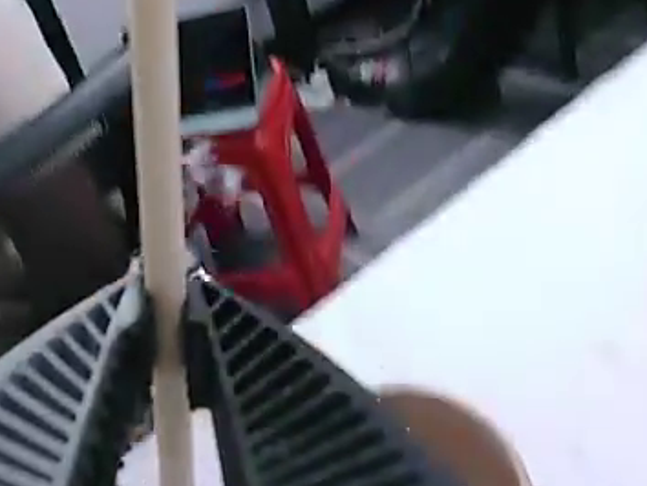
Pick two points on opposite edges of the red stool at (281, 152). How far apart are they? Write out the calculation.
Actual span ≈ 47.8 cm
Endpoints: (278, 61), (288, 307)
Apparent span = √((288 − 278)² + (307 − 61)²) = 246 px
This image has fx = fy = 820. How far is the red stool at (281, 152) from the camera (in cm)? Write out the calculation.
Distance = focal length × actual span / apparent span = 820 × 47.8 / 246 = 159.3 cm
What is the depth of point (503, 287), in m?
0.535
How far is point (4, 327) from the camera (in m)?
0.728
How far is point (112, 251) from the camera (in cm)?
74.7
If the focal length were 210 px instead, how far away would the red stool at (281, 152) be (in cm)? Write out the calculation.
Distance = focal length × actual span / apparent span = 210 × 47.8 / 246 = 40.8 cm
